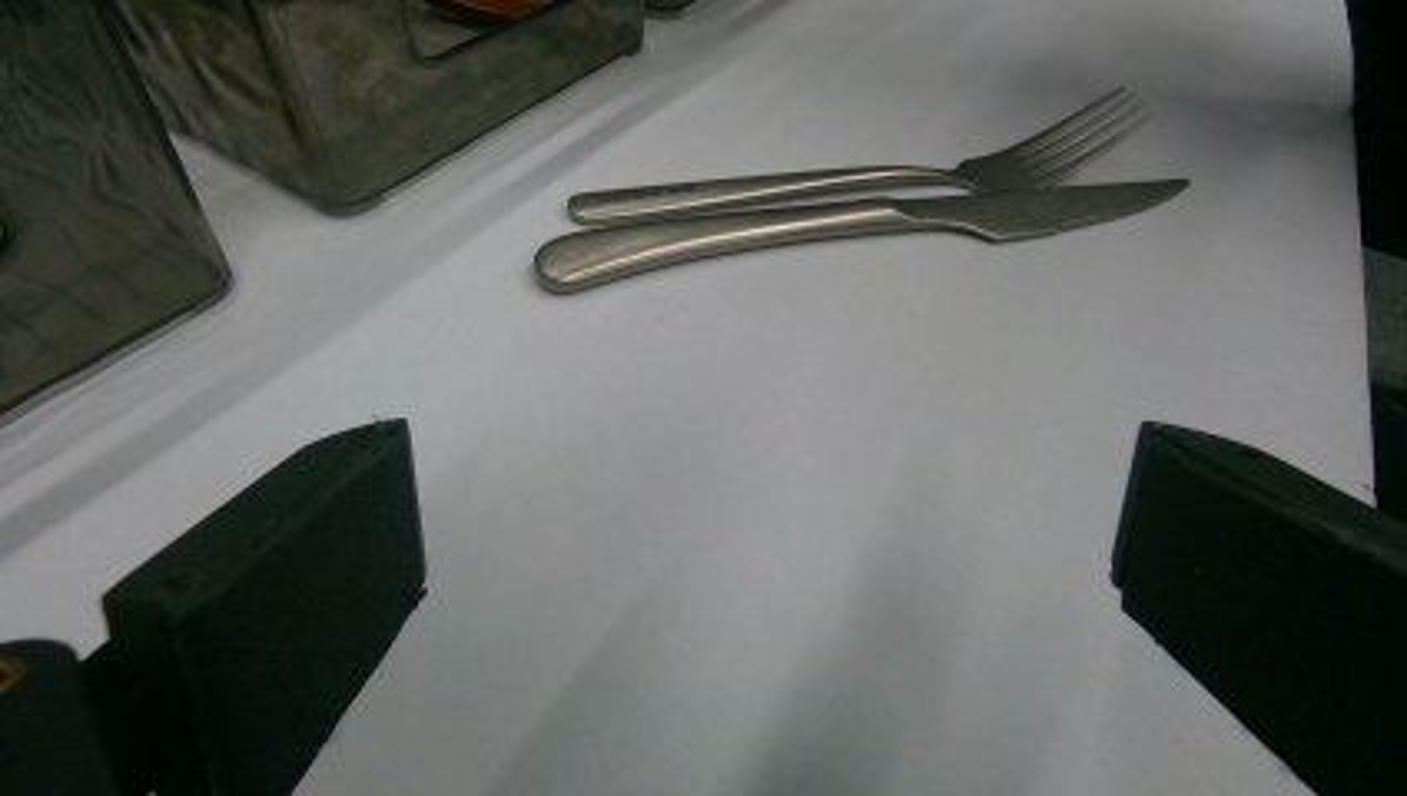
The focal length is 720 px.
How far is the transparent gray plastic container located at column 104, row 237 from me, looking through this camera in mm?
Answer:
~150 mm
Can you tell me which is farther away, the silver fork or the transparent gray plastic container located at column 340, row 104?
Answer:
the silver fork
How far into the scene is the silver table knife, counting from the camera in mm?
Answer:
~194 mm
